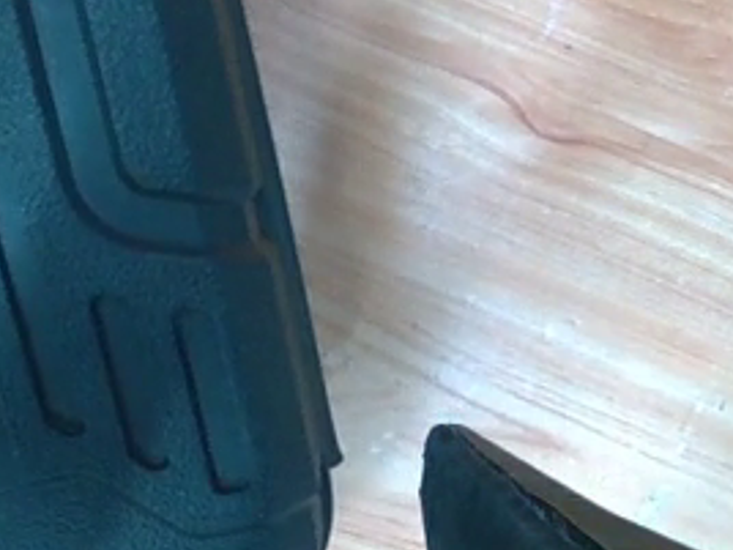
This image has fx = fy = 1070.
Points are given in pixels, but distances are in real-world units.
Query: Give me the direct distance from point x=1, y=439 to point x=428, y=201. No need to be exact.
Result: Roughly 11 cm
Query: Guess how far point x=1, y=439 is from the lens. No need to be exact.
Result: Roughly 16 cm
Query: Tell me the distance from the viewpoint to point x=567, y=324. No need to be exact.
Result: Roughly 24 cm
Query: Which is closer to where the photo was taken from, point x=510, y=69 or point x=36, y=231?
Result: Point x=36, y=231
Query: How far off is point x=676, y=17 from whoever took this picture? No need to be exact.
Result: Roughly 23 cm
